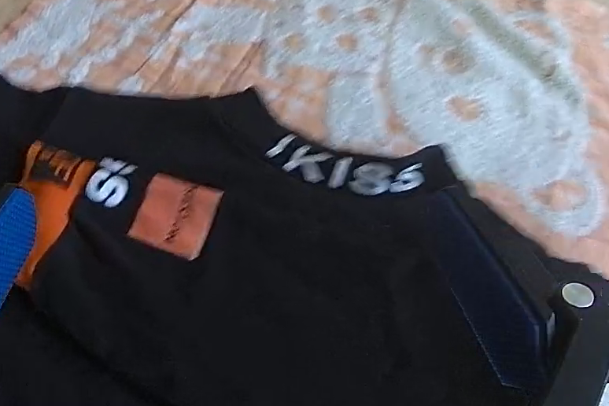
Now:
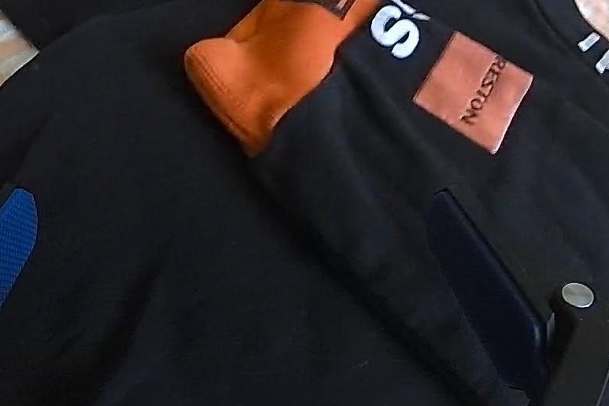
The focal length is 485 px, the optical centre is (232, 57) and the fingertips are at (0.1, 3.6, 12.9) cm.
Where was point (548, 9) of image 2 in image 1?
[240, 128]
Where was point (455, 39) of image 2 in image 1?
[154, 181]
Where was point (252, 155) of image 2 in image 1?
[27, 292]
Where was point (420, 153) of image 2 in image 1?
[132, 272]
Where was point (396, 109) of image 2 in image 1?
[113, 244]
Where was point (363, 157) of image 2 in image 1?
[91, 283]
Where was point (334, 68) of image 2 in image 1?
[68, 224]
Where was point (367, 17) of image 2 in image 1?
[84, 183]
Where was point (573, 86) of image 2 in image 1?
[264, 188]
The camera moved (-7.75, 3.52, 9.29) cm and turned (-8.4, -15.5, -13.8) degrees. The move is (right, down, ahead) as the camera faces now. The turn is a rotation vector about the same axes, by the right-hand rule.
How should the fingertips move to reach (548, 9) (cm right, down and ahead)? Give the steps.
Match in image 1: (240, 128)
Lens distortion: too large to triangulate
Depth by eye ≈ 20.6 cm
Right of the camera ≈ 15.9 cm
Down from the camera ≈ -2.4 cm
From the fingertips = (right, down, depth) − fingertips = (15.9, -2.4, 20.6) − (0.1, 3.6, 12.9) = (15.8, -6.0, 7.7) cm
Between the fingers? no
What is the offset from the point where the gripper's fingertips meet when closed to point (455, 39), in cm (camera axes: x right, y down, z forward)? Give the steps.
Match in image 1: (154, 181)
Lens distortion: too large to triangulate
Depth by eye ≈ 19.5 cm
Right of the camera ≈ 9.7 cm
Down from the camera ≈ -0.8 cm
From the fingertips = (right, down, depth) − fingertips = (9.7, -0.8, 19.5) − (0.1, 3.6, 12.9) = (9.6, -4.4, 6.6) cm
Between the fingers? no
